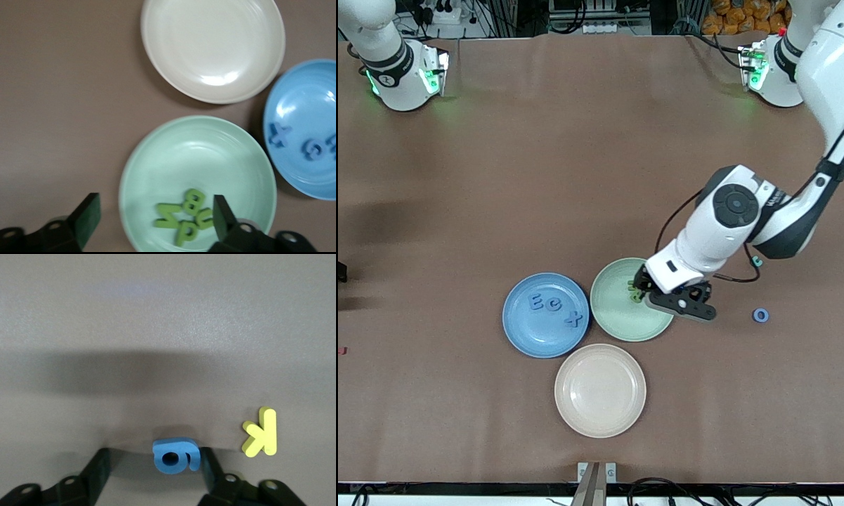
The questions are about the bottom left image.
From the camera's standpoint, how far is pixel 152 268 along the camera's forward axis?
128mm

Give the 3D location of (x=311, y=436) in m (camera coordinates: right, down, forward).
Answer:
(0.100, 0.039, 0.142)

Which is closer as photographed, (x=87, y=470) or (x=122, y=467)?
(x=87, y=470)

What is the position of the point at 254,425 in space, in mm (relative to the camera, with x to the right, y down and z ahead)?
(57, 30, 135)

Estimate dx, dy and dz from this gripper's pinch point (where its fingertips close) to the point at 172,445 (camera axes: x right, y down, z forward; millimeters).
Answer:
(13, -17, -28)

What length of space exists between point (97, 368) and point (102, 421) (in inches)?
1.46

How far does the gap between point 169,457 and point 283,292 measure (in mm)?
134

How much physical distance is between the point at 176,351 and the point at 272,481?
0.301ft

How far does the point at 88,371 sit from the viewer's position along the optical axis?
13.7 centimetres

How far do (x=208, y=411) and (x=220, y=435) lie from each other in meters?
0.020

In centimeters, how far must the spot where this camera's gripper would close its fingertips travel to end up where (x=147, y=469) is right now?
1.9

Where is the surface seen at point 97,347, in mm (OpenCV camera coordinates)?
(-48, -22, 135)

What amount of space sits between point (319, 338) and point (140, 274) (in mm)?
124

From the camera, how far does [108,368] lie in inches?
5.39

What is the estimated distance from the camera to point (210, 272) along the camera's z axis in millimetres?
129

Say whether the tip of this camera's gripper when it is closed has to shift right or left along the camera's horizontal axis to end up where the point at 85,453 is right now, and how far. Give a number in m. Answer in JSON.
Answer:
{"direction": "left", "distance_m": 0.049}

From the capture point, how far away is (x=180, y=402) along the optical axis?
0.139 m

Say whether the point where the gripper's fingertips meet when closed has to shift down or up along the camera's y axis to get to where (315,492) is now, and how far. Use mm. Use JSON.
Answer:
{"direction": "down", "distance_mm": 22}

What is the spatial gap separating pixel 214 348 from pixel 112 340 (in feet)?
0.222

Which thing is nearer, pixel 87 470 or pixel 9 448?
pixel 87 470

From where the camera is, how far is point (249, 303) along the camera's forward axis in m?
0.131

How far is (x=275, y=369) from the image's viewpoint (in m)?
0.136

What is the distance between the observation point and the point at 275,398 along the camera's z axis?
0.139 meters

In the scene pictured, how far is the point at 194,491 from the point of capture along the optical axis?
148 millimetres
